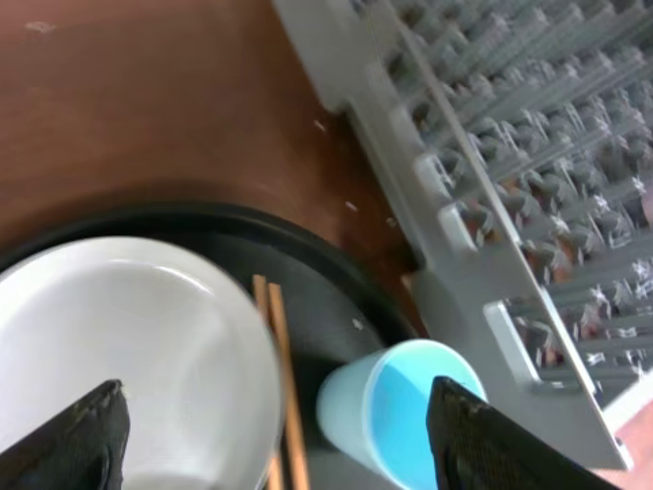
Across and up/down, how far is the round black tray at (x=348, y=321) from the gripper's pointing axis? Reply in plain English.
Go 5.1 cm to the right and 12.2 cm down.
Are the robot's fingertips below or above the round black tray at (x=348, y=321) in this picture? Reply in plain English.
The robot's fingertips appear below the round black tray at (x=348, y=321) in the picture.
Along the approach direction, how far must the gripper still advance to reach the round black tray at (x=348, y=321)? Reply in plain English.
Roughly 19.9 cm.
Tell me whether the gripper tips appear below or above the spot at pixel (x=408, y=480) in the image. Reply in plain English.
In the image, the gripper tips are above the spot at pixel (x=408, y=480).
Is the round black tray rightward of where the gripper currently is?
yes
